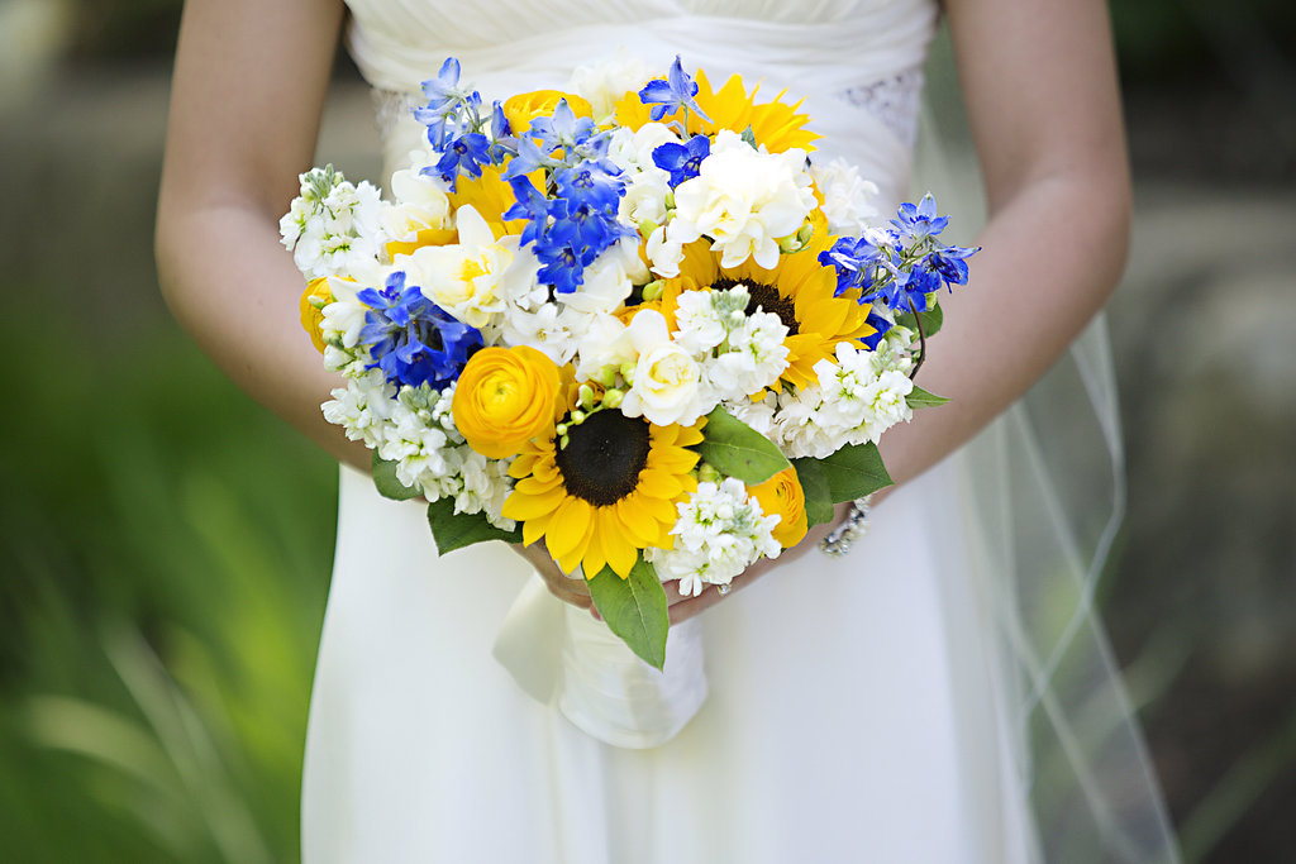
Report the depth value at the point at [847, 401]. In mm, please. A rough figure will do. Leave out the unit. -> 749
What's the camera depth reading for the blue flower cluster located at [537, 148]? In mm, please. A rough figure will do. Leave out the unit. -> 721
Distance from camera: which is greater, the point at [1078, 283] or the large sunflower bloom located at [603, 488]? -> point at [1078, 283]
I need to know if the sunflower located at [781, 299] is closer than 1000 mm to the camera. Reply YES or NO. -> YES
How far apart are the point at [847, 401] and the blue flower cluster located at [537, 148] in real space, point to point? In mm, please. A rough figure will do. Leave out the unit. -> 173
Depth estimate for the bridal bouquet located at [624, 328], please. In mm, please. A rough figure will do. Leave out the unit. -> 744
